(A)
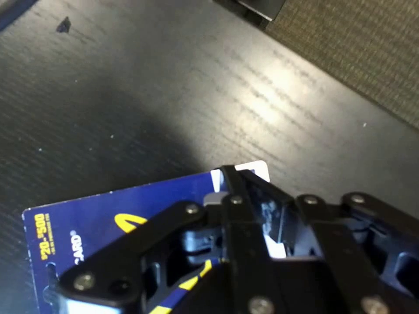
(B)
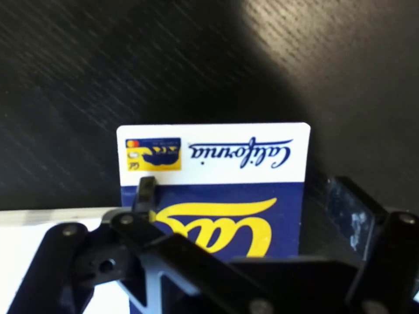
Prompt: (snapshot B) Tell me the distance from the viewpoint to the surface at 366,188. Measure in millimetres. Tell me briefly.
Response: I'd estimate 182 millimeters.

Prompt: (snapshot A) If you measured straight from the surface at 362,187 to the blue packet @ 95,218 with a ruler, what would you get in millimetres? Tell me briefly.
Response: Somewhere around 148 millimeters.

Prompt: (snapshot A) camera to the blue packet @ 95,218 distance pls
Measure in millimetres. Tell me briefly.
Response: Depth: 170 millimeters.

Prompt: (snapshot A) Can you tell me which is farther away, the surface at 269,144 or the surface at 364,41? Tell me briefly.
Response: The surface at 364,41 is further.

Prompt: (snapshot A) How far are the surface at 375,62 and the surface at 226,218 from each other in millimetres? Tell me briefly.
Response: About 1047 millimeters, straight-line.

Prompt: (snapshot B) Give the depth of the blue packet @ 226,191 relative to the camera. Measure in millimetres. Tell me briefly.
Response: About 166 millimeters from the camera.

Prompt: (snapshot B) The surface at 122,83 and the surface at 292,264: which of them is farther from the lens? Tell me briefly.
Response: The surface at 122,83, it's more distant.

